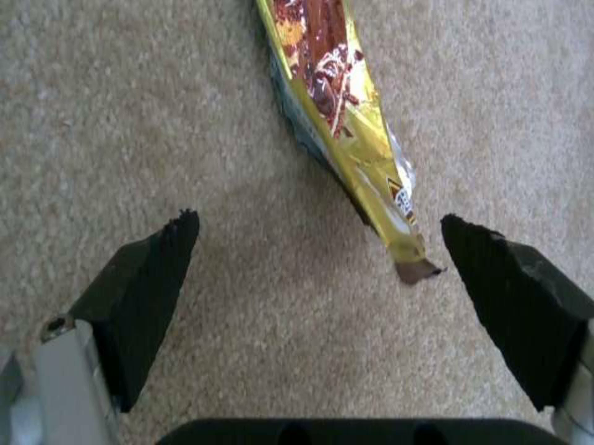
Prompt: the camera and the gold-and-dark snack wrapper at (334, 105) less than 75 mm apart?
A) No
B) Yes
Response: A) No

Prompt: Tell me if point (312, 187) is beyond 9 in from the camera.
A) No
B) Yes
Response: A) No

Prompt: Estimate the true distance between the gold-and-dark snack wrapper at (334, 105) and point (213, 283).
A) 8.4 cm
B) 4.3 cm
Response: A) 8.4 cm

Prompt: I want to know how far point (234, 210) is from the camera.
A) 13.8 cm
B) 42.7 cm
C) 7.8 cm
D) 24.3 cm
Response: A) 13.8 cm

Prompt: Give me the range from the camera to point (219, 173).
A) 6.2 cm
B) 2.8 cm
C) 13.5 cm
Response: C) 13.5 cm

